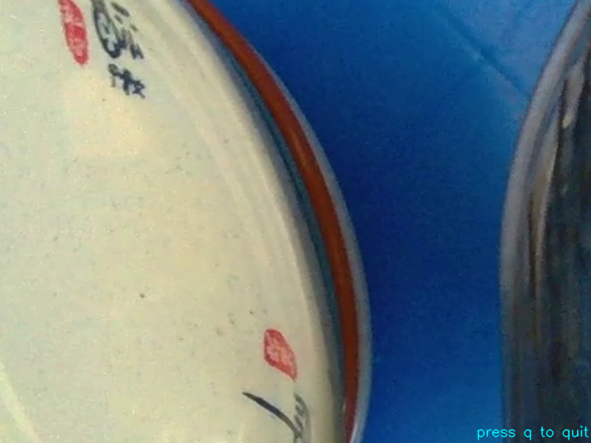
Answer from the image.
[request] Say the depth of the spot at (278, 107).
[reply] 9.5 centimeters.
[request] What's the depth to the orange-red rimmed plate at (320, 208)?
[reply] 9.2 centimeters.
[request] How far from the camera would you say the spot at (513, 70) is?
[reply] 10.4 centimeters.
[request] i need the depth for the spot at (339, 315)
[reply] 9.4 centimeters.
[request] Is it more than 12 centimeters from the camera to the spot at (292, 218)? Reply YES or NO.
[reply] NO.
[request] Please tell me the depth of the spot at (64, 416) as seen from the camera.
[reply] 15.2 centimeters.
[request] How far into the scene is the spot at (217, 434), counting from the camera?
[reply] 12.6 centimeters.
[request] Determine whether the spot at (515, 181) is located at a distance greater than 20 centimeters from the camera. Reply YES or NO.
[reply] NO.
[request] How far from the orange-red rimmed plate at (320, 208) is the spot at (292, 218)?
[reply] 0.8 centimeters.
